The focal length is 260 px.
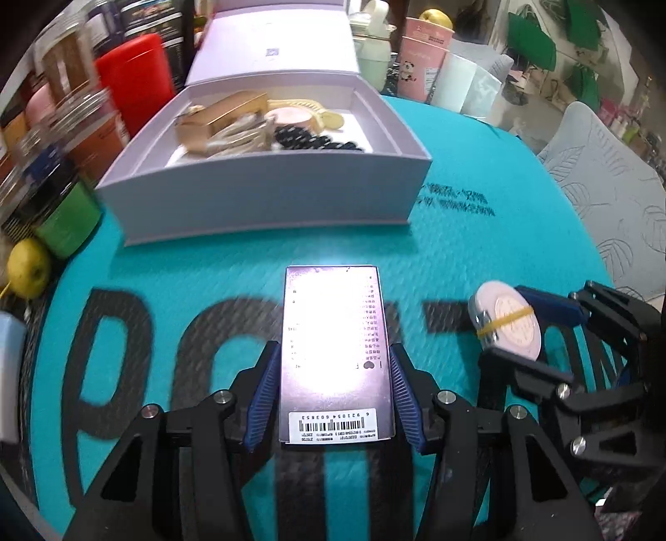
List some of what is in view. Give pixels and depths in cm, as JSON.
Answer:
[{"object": "purple rectangular box", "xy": [336, 354], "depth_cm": 10.9}, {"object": "open lilac storage box", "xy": [266, 196], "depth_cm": 14.5}, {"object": "gold case", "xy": [224, 117], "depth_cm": 19.0}, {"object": "pink round container", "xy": [291, 119], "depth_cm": 21.7}]

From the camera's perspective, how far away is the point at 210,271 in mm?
147

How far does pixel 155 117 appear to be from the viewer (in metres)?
0.161

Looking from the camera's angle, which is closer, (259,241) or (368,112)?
(259,241)

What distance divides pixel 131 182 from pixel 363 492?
0.213 m

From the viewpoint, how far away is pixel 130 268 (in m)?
0.141

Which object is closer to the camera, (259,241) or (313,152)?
(313,152)

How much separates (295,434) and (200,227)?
14.0 cm

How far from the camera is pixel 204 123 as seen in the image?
0.576ft

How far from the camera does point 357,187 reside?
0.490ft

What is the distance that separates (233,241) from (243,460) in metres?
0.131

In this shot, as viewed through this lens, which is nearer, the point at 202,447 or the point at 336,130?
the point at 202,447

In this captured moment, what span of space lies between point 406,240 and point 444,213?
5.5 cm

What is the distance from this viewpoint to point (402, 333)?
13.8 centimetres

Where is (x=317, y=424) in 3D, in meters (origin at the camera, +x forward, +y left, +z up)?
(0.097, 0.006, -0.061)

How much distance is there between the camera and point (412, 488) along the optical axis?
0.304ft

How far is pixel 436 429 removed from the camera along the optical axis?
0.211 ft

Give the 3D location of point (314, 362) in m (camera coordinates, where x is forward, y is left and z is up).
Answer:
(0.108, 0.007, -0.035)
